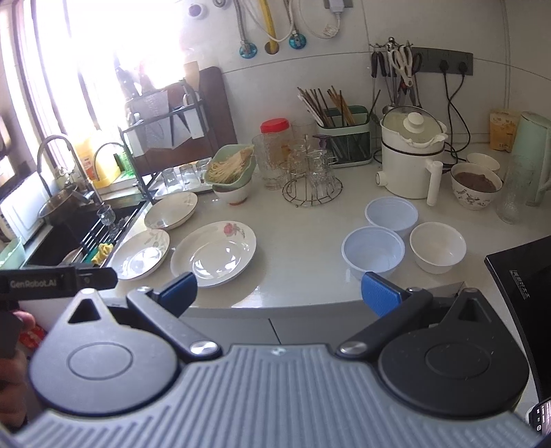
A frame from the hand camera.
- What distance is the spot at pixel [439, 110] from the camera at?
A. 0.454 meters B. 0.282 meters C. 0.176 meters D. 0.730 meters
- D
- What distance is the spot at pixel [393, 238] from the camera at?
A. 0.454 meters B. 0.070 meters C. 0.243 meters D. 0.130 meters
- A
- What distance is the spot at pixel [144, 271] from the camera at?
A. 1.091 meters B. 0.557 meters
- B
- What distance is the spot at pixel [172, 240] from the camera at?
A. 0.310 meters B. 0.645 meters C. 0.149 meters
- B
